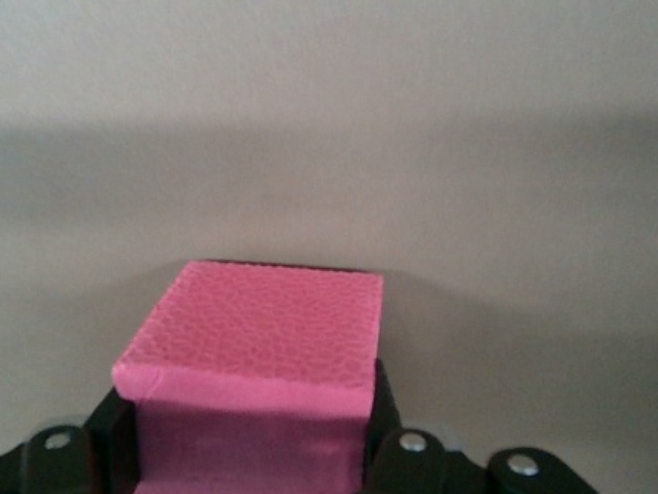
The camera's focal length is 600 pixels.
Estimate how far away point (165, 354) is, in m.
0.131
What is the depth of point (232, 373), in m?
0.125
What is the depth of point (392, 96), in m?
0.167
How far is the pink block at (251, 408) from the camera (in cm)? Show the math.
Actual size ≈ 5.1 cm
Edges: (134, 400), (368, 416)
Apparent size = √((368 − 134)² + (416 − 400)²) = 235 px
Distance = focal length × actual size ÷ apparent size = 600 × 5.1 ÷ 235 = 13.0 cm
